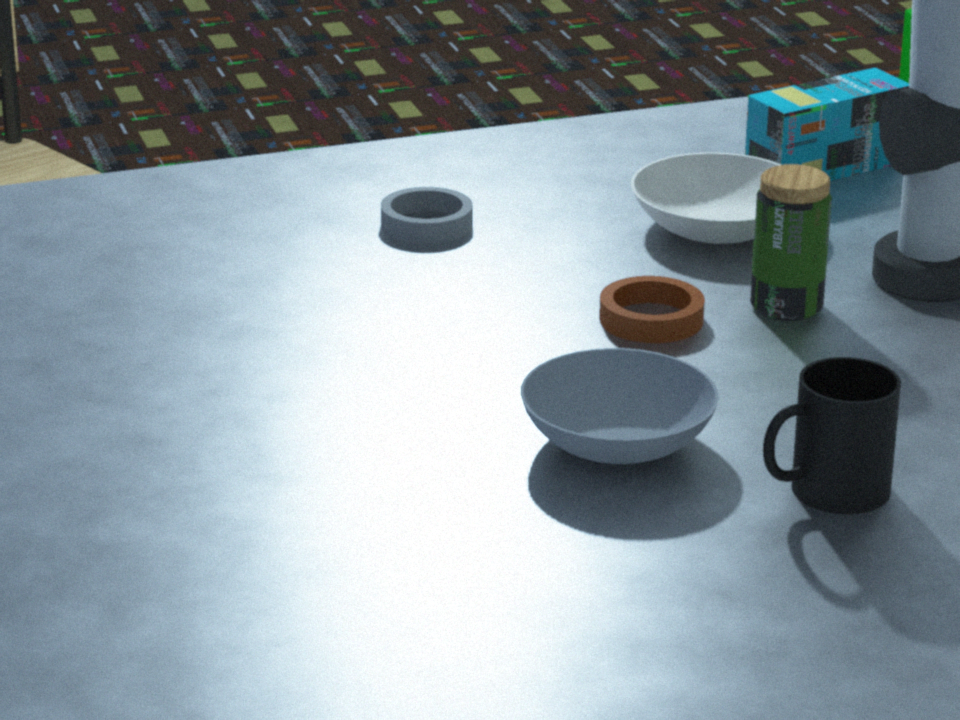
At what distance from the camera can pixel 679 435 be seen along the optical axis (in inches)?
80.96

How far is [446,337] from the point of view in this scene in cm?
232.2

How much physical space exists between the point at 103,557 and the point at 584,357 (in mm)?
486

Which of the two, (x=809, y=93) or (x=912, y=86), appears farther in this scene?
(x=809, y=93)

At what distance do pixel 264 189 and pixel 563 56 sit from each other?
10.135ft

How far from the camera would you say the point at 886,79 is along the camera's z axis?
2.692m

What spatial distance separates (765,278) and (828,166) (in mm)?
361

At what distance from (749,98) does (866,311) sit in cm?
36.8

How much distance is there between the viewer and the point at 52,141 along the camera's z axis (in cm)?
516.8

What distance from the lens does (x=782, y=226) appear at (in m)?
2.308

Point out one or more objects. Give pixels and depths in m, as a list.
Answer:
- jar [791,242]: 2.313 m
- bowl [618,403]: 2.183 m

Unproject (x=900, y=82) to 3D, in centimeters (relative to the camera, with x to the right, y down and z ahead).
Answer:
(46.4, -30.6, 268.4)

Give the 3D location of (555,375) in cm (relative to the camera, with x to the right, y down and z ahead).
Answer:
(6.8, 1.4, 217.5)

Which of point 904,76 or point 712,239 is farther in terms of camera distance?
point 904,76

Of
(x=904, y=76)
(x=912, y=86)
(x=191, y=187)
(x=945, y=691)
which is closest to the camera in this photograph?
(x=945, y=691)

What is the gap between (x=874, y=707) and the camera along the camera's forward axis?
1.781m

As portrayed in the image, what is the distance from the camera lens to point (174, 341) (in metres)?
2.311

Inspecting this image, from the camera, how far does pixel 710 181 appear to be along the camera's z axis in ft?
8.571
